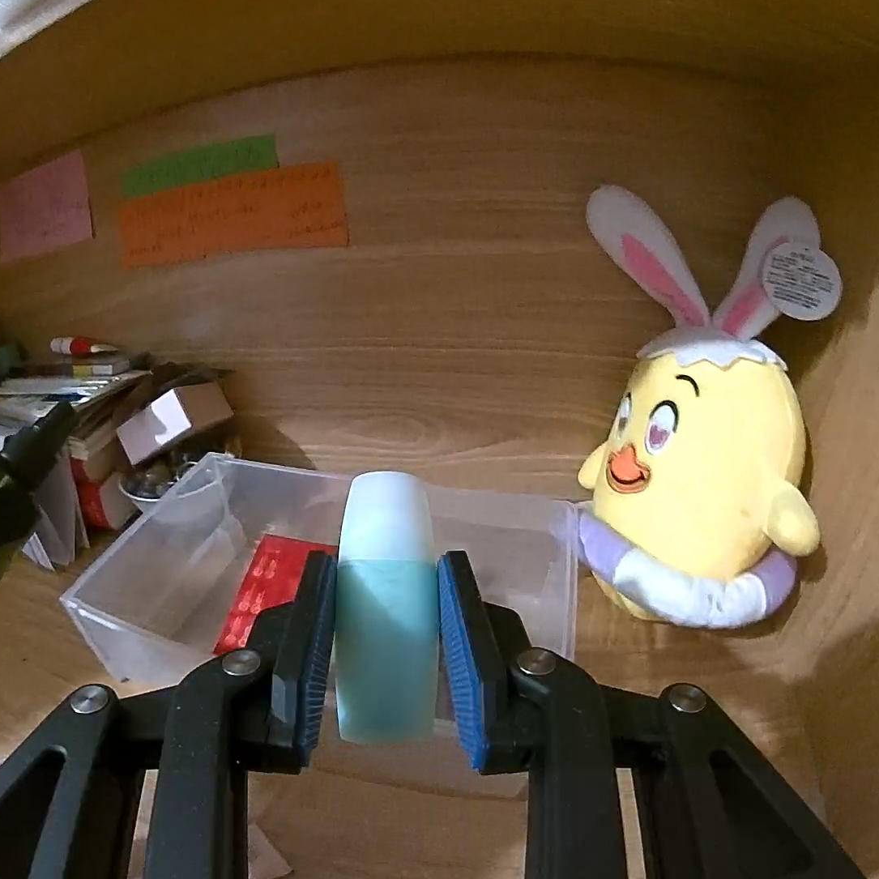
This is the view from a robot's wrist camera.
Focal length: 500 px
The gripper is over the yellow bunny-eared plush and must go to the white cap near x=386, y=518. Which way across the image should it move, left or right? Left
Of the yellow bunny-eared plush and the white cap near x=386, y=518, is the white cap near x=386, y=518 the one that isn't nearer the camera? No
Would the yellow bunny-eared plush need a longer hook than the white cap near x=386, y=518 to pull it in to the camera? Yes
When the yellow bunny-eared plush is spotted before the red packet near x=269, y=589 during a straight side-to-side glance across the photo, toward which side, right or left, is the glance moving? Left
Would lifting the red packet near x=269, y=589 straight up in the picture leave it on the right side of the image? No
